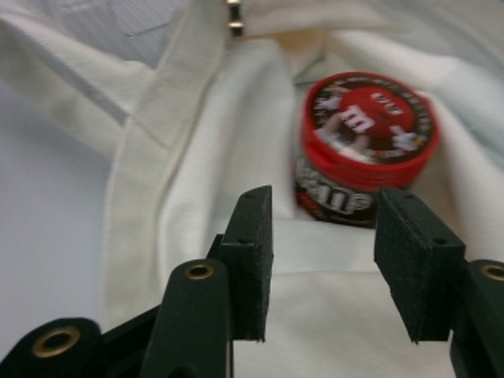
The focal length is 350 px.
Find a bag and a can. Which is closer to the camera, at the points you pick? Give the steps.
Bag: pixel (186, 116), depth ≈ 18.6 cm
Can: pixel (370, 135), depth ≈ 15.2 cm
Comparison: 15.2 < 18.6
Closer to the camera: can
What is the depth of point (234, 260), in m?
0.074
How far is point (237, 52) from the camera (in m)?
0.212
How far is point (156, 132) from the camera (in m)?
0.174
